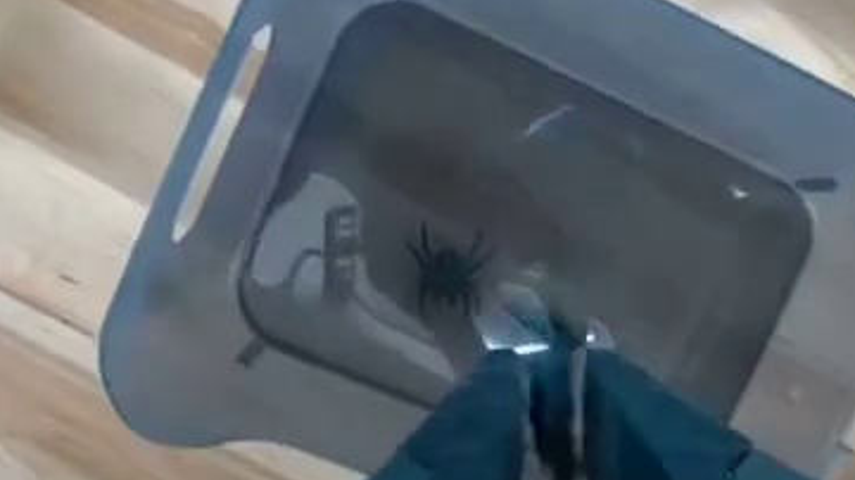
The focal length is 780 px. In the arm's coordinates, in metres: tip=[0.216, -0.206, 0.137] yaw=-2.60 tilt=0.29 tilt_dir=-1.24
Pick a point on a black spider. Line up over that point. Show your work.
Black spider: pixel (452, 262)
Where the gripper would land: (490, 271)
Error right in the picture ≈ -0.012 m
Error up in the picture ≈ 0.003 m
Picture right, in the arm's axes = (cos(yaw), sin(yaw)) = (cos(-2.60), sin(-2.60)) = (-0.857, -0.516)
Picture up, in the arm's axes = (-sin(yaw), cos(yaw)) = (0.516, -0.857)
Move = error right · picture right + error up · picture up = -0.012 · (-0.857, -0.516) + 0.003 · (0.516, -0.857) = (0.012, 0.004) m
Target = tip + move = (0.216, -0.206) + (0.012, 0.004) = (0.228, -0.202) m
Length of the move = √(0.012² + 0.004²) = 0.013 m
Lined up before the move (within 0.02 m)? 0.013 < 0.02, so yes
